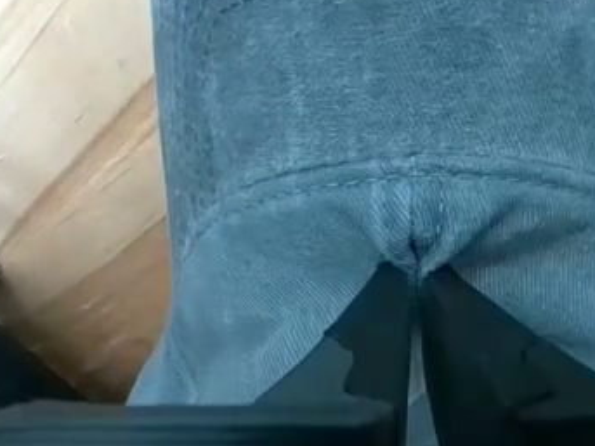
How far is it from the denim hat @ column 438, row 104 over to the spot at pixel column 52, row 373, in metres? 0.159 metres
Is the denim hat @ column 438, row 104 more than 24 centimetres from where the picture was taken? nope
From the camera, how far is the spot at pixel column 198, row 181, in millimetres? 129 millimetres
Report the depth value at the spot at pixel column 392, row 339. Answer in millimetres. 73 millimetres
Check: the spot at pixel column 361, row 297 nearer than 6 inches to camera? yep
